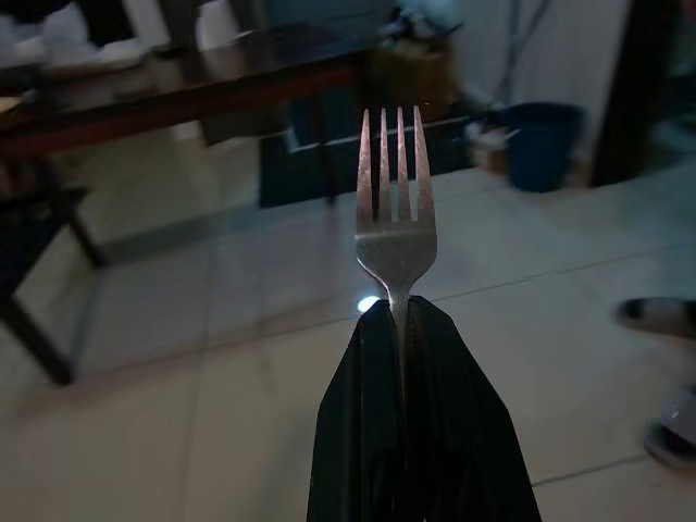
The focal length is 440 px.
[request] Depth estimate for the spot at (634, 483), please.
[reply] 83.1 cm.
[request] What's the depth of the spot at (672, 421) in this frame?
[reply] 84.8 cm.
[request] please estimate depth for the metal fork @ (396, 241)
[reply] 12.2 cm.
